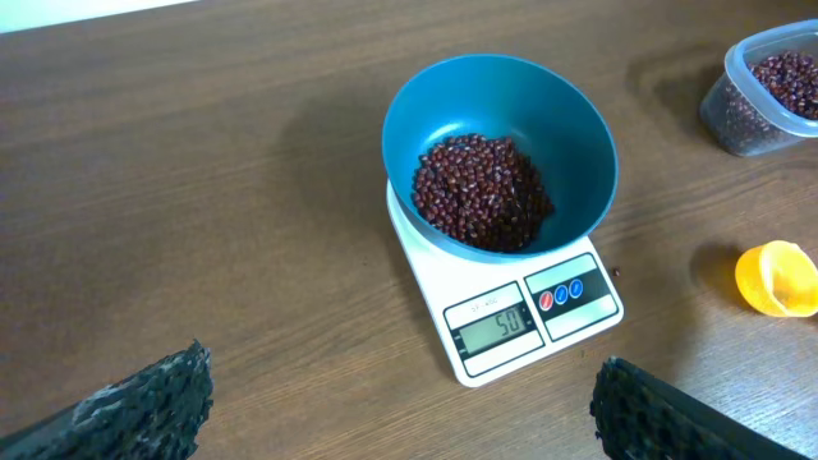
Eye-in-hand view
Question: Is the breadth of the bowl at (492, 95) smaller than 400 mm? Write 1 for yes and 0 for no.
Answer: 1

